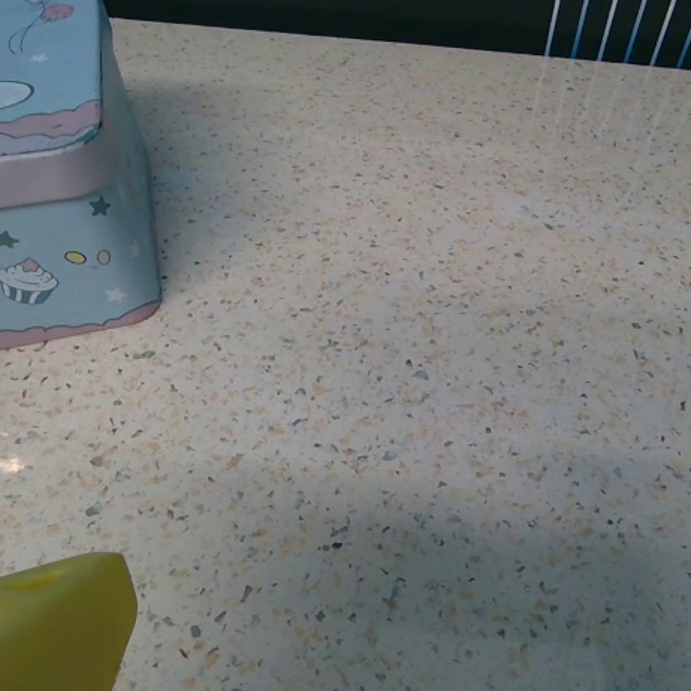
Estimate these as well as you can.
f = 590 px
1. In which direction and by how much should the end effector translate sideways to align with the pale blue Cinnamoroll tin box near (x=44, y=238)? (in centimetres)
left 12.0
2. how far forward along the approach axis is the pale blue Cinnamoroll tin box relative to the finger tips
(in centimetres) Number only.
11.5
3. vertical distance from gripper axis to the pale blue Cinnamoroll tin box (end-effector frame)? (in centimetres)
up 2.7
